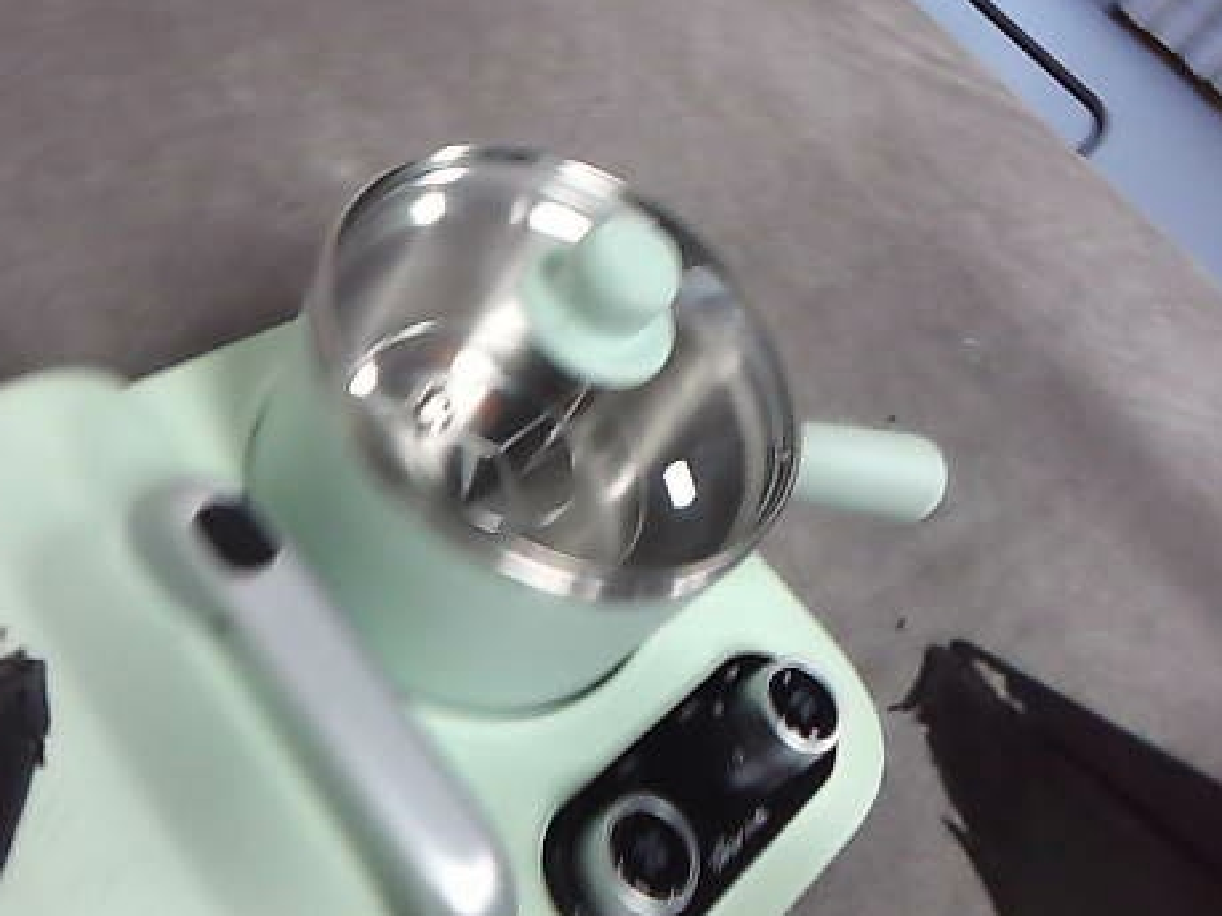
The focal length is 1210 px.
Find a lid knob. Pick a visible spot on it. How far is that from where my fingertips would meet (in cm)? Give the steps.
Where the fingertips would meet: pixel (498, 686), depth ≈ 12.3 cm
Lid knob: pixel (595, 294), depth ≈ 33.2 cm
Forward = object depth - fingertip depth = 33.2 - 12.3 = 20.9 cm
Right of the fingertips ≈ 2.8 cm
Down from the fingertips ≈ -5.8 cm
Straight-line distance = √(forward² + right² + down²) = √(20.9² + 2.8² + (-5.8)²) = 21.9 cm
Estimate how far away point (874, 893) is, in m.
0.46
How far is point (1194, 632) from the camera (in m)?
0.62
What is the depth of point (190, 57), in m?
0.59
